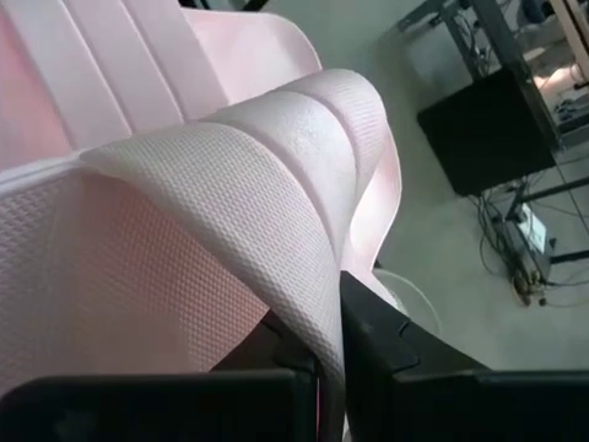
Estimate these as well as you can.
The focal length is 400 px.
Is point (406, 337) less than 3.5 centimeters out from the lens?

no

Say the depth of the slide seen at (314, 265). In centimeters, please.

8.1 centimeters

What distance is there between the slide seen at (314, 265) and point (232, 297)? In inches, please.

1.7 inches

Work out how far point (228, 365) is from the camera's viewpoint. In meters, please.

0.061 meters

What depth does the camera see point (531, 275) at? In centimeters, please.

293.8 centimeters

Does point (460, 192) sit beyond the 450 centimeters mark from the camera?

no

